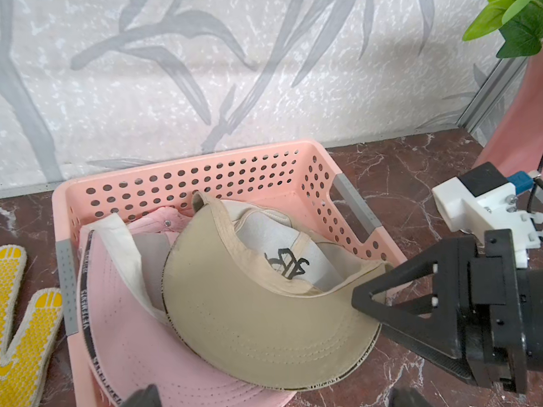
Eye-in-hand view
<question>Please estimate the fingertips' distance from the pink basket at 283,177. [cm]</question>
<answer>approx 34.4 cm</answer>
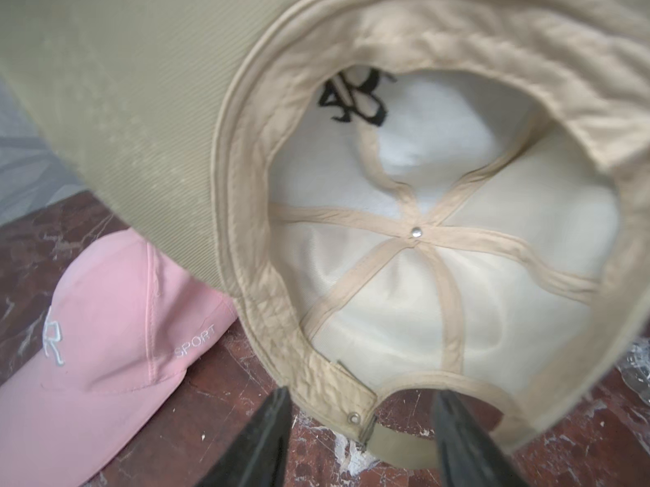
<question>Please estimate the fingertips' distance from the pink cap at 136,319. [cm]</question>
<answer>approx 27.5 cm</answer>
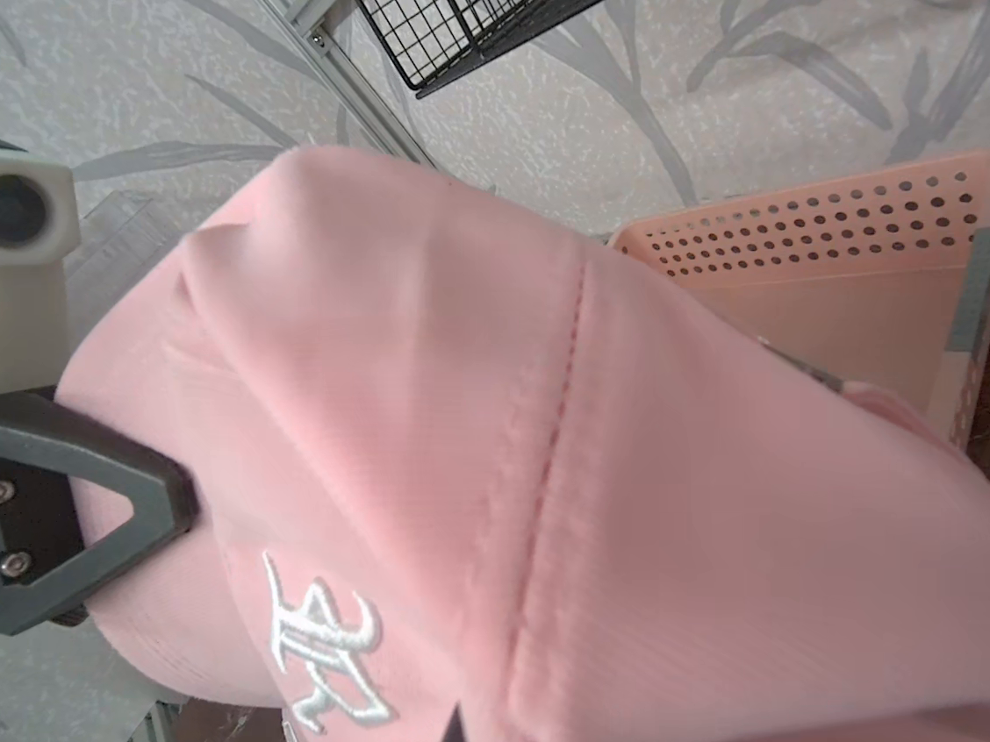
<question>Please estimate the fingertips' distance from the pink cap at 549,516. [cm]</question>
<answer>approx 3.8 cm</answer>
